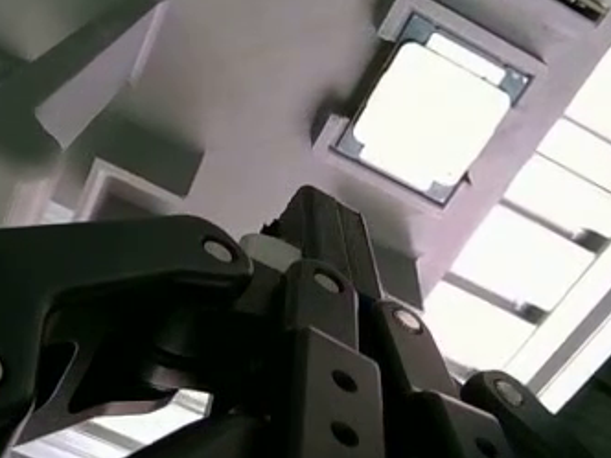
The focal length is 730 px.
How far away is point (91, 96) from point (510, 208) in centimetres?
17.0

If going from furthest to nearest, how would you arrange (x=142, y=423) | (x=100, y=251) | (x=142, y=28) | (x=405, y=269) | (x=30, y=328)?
(x=142, y=423) > (x=405, y=269) > (x=142, y=28) > (x=100, y=251) > (x=30, y=328)

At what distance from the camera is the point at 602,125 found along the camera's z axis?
0.277 m

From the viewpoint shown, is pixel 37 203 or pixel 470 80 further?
pixel 470 80

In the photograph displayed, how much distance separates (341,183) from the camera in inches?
11.15

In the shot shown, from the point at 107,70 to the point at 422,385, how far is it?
142mm

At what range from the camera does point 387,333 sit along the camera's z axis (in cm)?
12.4

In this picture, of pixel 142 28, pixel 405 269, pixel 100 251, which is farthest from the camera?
pixel 405 269

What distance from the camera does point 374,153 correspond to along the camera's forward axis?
0.262 metres

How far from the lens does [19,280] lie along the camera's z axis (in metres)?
0.088

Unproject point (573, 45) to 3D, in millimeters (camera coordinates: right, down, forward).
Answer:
(91, -62, 257)

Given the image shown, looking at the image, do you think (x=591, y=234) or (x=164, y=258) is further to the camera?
(x=591, y=234)

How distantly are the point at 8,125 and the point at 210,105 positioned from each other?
0.450ft

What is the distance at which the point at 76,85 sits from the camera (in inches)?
6.99

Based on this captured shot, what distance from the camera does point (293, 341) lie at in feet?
0.331

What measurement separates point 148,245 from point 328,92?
0.559 feet

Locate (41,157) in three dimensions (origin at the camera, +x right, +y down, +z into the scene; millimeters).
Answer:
(-50, -14, 136)

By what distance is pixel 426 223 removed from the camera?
0.290 meters

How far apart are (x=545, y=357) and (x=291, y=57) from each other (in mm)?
173

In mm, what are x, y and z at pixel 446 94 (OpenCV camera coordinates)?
(47, -45, 251)

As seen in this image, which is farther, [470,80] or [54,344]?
[470,80]

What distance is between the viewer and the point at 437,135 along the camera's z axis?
25.7 cm

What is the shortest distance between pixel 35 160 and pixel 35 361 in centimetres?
6.7
